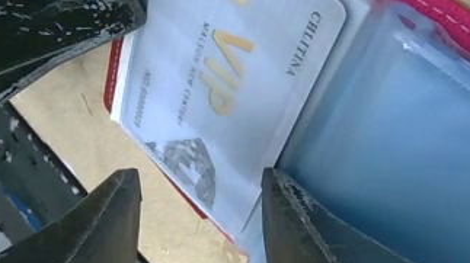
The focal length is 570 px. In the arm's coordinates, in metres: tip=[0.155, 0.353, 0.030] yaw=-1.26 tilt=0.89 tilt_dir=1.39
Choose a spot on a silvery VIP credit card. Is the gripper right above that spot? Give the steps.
Silvery VIP credit card: pixel (229, 53)
Going straight down, the gripper lands at: (231, 164)
Offset right in the picture ≈ -0.001 m
Offset up in the picture ≈ 0.032 m
Picture right, in the arm's axes = (cos(yaw), sin(yaw)) = (cos(-1.26), sin(-1.26)) = (0.306, -0.952)
Picture up, in the arm's axes = (-sin(yaw), cos(yaw)) = (0.952, 0.306)
Move = offset right · picture right + offset up · picture up = -0.001 · (0.306, -0.952) + 0.032 · (0.952, 0.306) = (0.030, 0.011) m
Target = tip + move = (0.155, 0.353) + (0.030, 0.011) = (0.185, 0.364) m
Length of the move = √(0.030² + 0.011²) = 0.032 m
Lined up (within 0.02 m)? 0.032 ≥ 0.02, so no
